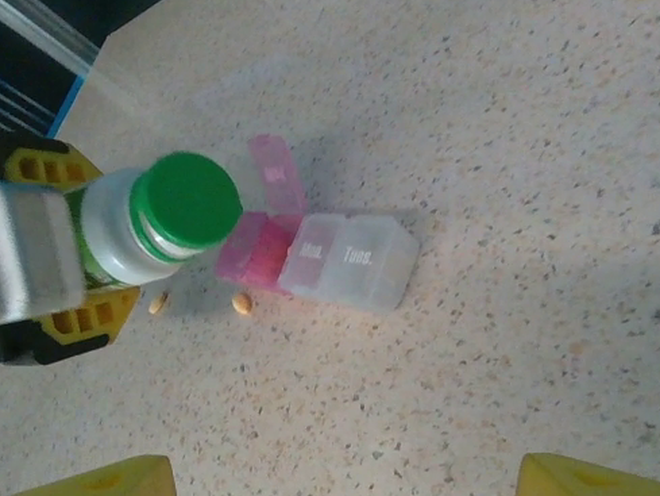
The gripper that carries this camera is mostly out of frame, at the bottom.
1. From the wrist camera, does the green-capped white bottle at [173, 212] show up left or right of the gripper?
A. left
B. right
A
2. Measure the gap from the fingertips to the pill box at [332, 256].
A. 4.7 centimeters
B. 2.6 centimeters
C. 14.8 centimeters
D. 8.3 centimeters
C
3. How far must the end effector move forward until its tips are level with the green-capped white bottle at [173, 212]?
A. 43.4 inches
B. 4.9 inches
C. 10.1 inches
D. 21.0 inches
B
